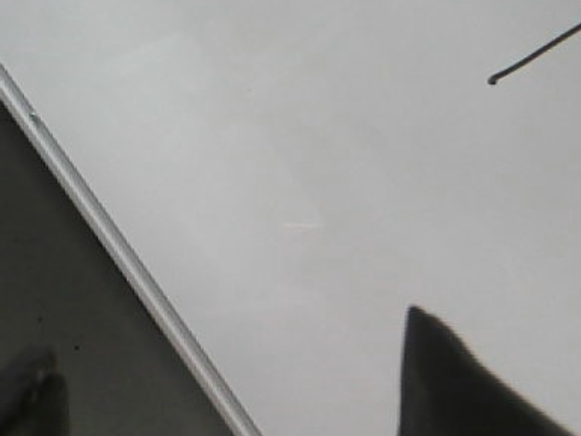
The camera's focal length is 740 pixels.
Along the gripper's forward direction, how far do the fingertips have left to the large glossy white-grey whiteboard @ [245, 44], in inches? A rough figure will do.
12 in from the fingertips.
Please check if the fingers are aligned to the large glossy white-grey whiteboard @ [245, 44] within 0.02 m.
Yes.
